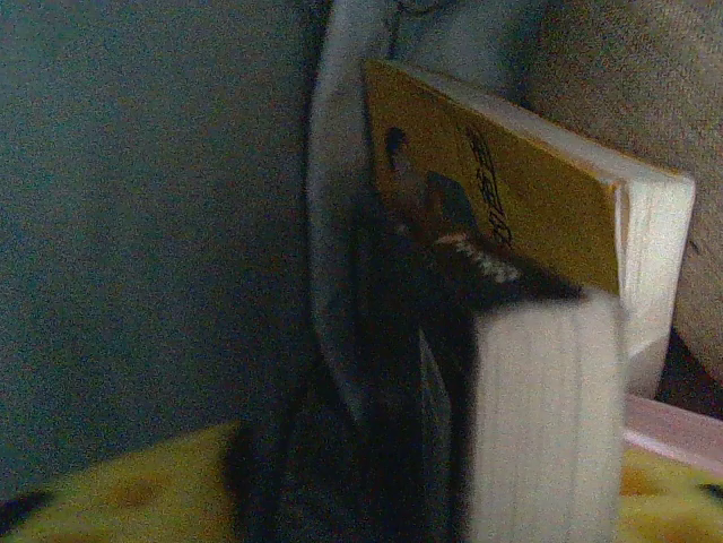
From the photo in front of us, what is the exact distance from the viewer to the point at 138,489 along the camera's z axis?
0.223 ft

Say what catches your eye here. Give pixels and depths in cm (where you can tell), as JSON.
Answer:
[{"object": "yellow book", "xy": [497, 181]}, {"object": "black book", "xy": [531, 407], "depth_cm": 4.6}]

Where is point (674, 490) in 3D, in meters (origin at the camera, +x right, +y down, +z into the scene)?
(0.044, 0.031, 0.062)

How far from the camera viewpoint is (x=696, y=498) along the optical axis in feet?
0.197

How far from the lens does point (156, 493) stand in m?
0.066

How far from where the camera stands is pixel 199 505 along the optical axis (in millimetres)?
69

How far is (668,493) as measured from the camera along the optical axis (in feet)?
0.204

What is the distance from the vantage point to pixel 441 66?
16.0 cm

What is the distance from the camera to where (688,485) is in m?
0.063

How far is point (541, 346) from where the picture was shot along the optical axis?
0.152 ft

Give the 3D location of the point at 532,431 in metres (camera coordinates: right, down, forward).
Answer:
(0.018, 0.017, 0.046)
